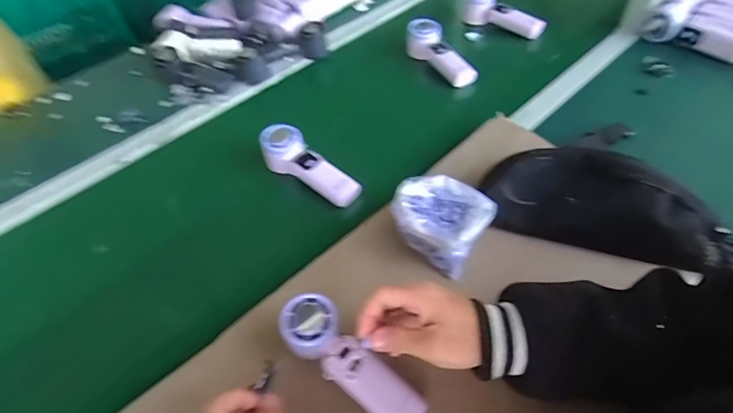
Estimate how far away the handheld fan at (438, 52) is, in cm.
79.3
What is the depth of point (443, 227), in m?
0.478
